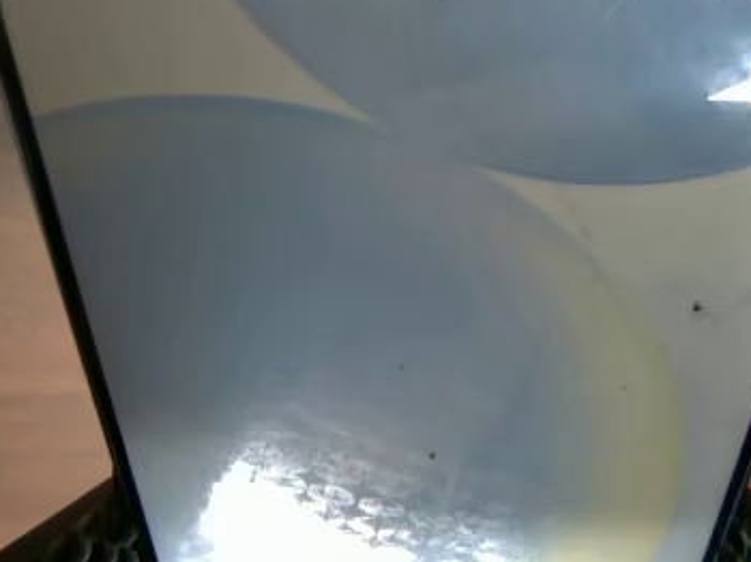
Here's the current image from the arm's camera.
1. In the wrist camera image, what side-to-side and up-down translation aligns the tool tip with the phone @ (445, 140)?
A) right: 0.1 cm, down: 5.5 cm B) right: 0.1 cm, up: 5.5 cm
B) right: 0.1 cm, up: 5.5 cm
